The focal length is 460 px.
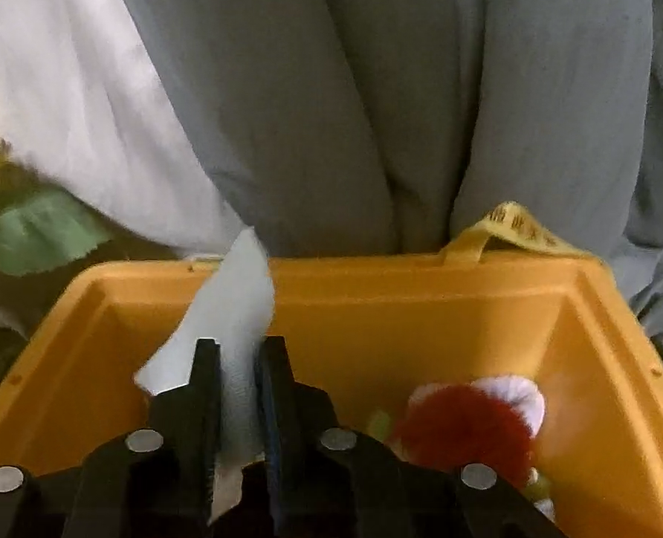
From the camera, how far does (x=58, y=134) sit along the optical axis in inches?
10.43

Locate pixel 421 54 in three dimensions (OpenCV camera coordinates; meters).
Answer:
(0.051, -0.110, 0.219)

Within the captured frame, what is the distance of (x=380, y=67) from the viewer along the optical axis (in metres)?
0.22

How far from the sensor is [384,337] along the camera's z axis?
248 mm

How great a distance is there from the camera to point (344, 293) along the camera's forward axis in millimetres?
236

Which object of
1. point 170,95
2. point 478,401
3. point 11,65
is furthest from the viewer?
point 170,95

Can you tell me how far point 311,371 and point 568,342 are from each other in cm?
14.8

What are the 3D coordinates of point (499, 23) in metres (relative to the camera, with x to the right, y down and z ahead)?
(0.090, -0.118, 0.196)

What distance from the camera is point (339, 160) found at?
0.25 m

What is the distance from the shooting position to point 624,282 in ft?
1.05

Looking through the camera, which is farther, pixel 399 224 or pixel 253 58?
pixel 399 224

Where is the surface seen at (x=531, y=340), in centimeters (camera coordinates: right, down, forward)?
(12.0, 4.3, 25.1)

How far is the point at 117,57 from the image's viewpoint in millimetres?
285

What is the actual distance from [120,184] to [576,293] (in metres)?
0.31

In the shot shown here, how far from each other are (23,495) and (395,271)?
0.20 metres

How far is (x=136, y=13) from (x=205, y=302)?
0.735 feet

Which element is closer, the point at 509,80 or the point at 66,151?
the point at 509,80

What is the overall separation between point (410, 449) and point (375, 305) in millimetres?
78

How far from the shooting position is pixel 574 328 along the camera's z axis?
22.0 centimetres

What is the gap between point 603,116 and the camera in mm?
208

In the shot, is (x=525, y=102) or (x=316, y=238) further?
(x=316, y=238)

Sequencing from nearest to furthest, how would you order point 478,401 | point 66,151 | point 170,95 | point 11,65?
point 478,401, point 11,65, point 66,151, point 170,95

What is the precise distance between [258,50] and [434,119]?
105mm
